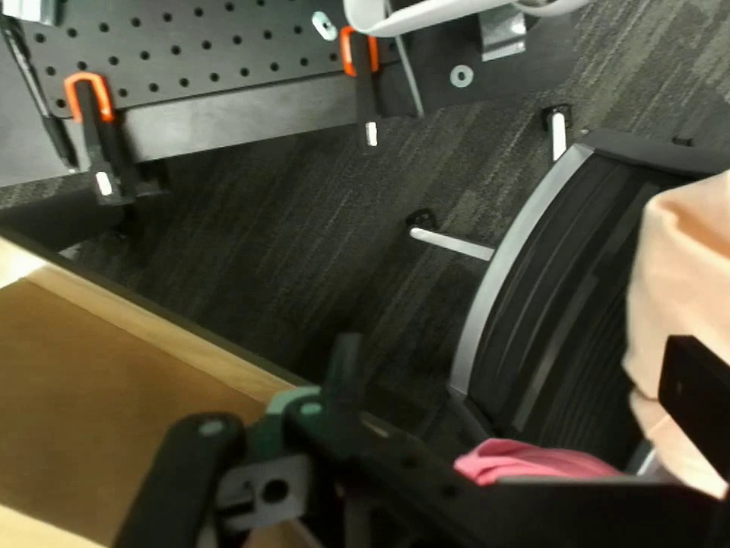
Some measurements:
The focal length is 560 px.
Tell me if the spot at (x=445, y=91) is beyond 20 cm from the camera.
Yes
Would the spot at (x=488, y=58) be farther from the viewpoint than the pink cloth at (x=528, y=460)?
Yes
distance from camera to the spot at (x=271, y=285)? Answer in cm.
Roughly 138.9 cm
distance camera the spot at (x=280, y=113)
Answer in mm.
Roughly 508 mm
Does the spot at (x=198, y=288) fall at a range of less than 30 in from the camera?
No
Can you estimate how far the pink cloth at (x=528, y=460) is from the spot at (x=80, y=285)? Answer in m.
Roughly 0.493 m
